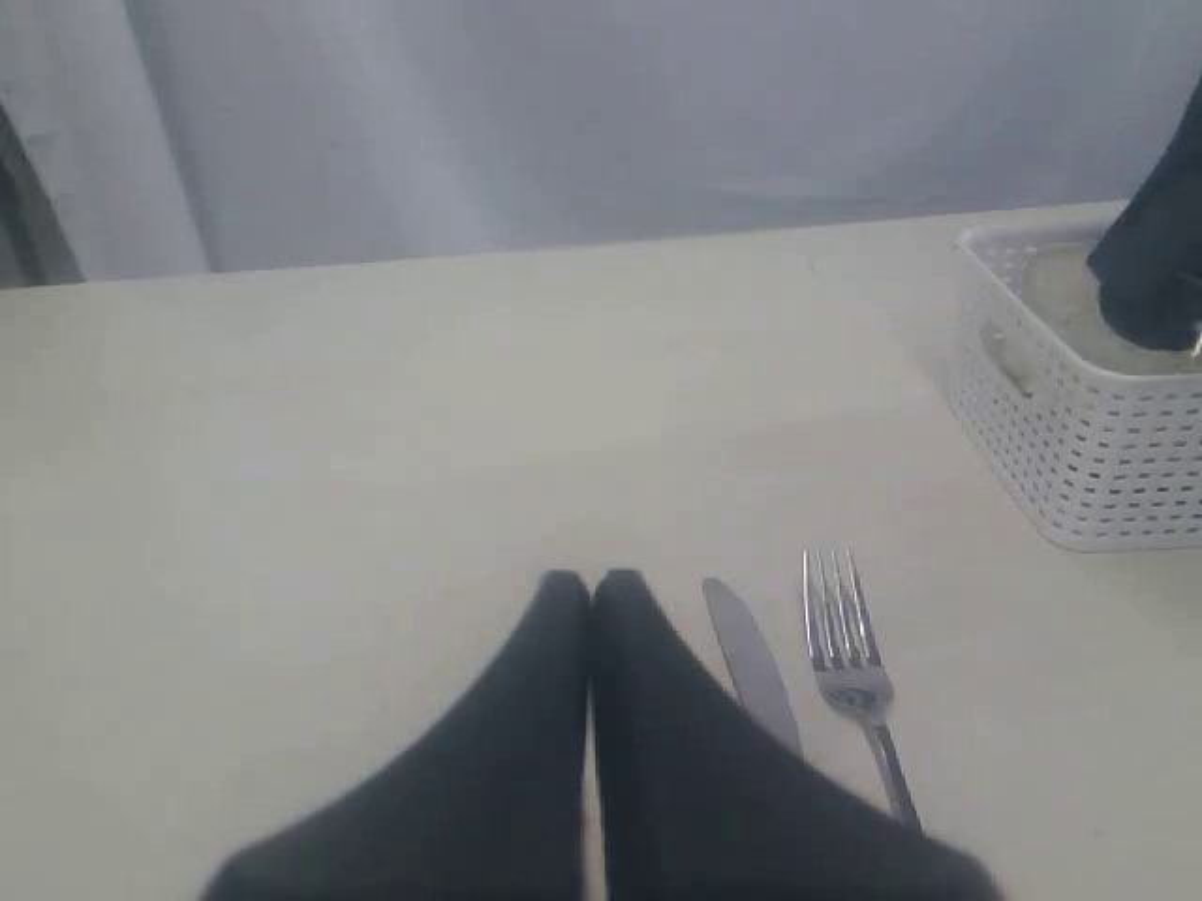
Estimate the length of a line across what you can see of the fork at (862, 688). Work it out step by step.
Actual size ≈ 2.6 cm
Opposite edges: (824, 700), (889, 680)
Apparent size = √((889 - 824)² + (700 - 680)²) = 68 px
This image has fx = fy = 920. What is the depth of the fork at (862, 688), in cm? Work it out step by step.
Distance from the camera = focal length · actual size / apparent size = 920 · 2.6 / 68 = 35.2 cm
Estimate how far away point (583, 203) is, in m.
0.746
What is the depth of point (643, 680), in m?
0.085
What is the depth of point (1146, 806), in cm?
29.5
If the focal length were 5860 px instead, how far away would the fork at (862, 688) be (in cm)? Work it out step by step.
Distance from the camera = focal length · actual size / apparent size = 5860 · 2.6 / 68 = 224.1 cm
